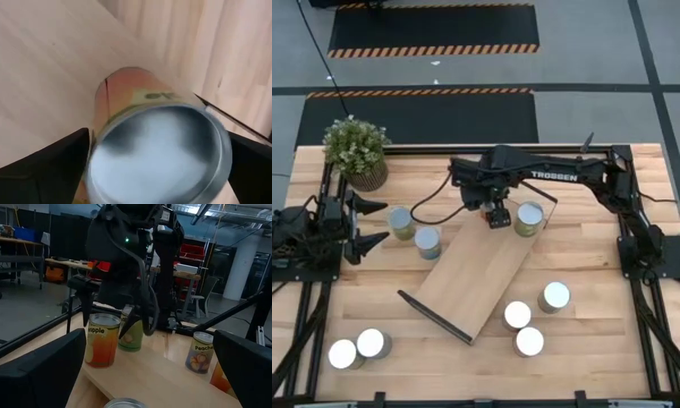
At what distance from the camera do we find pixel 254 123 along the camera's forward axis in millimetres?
270

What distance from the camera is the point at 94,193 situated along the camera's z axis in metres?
0.089

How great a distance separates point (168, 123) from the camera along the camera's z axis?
91 mm

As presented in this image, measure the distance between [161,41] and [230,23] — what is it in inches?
3.42

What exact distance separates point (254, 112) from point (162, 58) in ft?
0.537

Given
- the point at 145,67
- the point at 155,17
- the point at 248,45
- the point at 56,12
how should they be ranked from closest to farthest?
the point at 56,12, the point at 145,67, the point at 155,17, the point at 248,45

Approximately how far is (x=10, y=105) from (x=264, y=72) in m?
0.301

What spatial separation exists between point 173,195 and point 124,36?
0.129 meters

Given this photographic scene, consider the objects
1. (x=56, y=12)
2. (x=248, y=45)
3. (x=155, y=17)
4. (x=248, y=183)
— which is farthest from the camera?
(x=248, y=45)

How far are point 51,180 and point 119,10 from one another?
0.575ft

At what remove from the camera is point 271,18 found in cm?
22.2

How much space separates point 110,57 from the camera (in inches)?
6.45

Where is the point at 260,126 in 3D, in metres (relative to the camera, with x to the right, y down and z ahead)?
(0.187, 0.036, 0.271)

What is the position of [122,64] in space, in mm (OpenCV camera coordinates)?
(-13, -34, 167)

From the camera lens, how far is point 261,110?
26.5 cm

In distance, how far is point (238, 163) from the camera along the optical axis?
8.6cm

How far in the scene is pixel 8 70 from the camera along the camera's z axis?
0.151 meters

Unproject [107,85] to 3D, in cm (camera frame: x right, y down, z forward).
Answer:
(-2.4, -1.3, 15.2)

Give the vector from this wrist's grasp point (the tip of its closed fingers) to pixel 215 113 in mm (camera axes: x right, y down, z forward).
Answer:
(98, -3, 141)

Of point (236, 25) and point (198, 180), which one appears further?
point (236, 25)

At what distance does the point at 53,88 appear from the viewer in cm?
16.2

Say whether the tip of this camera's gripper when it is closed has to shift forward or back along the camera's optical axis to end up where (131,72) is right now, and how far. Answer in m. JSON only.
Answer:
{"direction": "forward", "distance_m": 0.053}

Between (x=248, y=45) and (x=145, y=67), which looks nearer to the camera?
(x=145, y=67)

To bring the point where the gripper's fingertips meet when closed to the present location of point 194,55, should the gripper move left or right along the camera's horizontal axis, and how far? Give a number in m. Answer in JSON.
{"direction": "right", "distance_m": 0.059}

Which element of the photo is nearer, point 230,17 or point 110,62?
point 110,62

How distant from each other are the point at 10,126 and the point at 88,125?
7.0 cm

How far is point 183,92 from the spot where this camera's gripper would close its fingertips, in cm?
9.4
